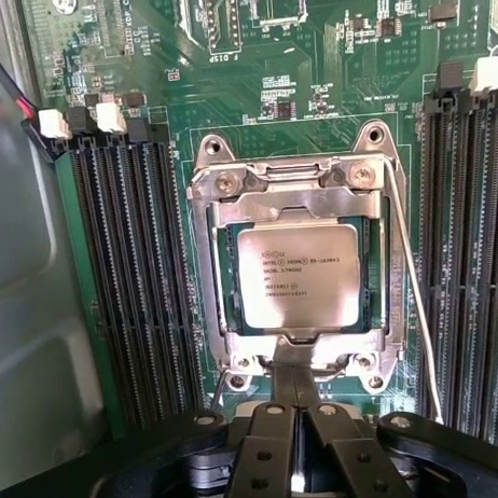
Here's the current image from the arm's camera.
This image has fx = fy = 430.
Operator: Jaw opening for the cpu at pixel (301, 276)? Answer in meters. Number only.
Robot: 0.044
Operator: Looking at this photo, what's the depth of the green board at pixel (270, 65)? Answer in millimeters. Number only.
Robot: 141
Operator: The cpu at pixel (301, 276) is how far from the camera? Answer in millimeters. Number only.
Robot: 152
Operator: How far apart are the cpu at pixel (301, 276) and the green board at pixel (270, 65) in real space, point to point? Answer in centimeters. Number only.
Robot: 7.3
